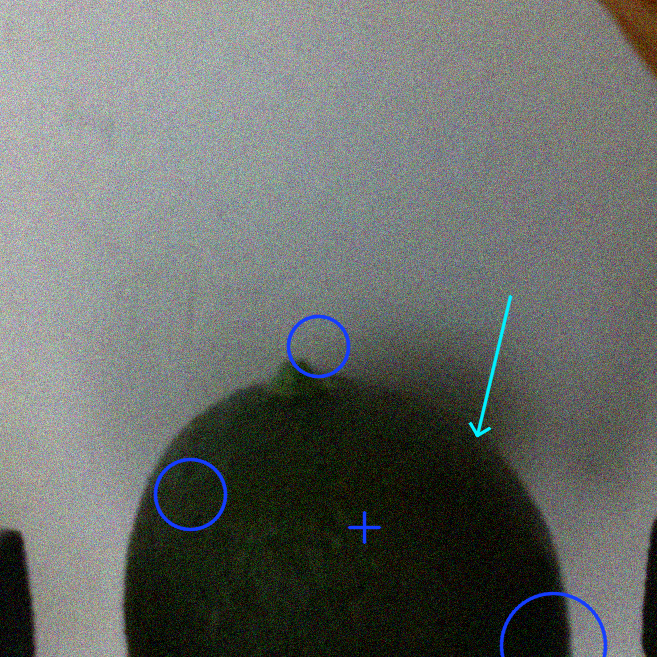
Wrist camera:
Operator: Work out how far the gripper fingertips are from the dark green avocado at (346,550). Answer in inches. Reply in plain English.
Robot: About 1.0 inches.
